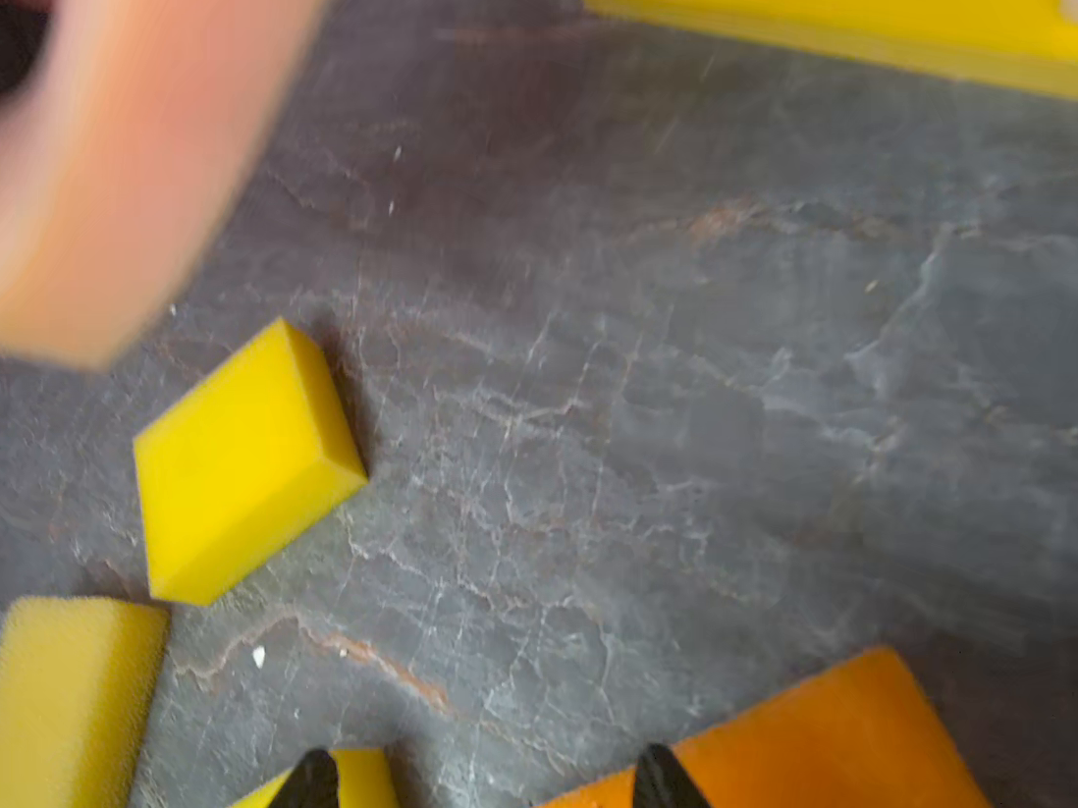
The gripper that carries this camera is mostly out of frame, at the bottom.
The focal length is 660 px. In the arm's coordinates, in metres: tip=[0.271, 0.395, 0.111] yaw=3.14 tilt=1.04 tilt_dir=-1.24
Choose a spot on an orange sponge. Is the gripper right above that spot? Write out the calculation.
Orange sponge: at (835, 782)
Where the gripper would land: (647, 784)
Error right in the image ≈ 0.044 m
Error up in the image ≈ 0.000 m
Image right, in the arm's axes = (cos(yaw), sin(yaw)) = (cos(3.14), sin(3.14)) = (-1.000, 0.002)
Image up, in the arm's axes = (-sin(yaw), cos(yaw)) = (-0.002, -1.000)
Move = error right × image right + error up × image up = 0.044 × (-1.000, 0.002) + 0.000 × (-0.002, -1.000) = (-0.044, 0.000) m
New position = tip + move = (0.271, 0.395) + (-0.044, 0.000) = (0.227, 0.395) m
Distance to move = √((-0.044)² + 0.000²) = 0.044 m
Lined up (within 0.02 m)? 0.044 ≥ 0.02, so no
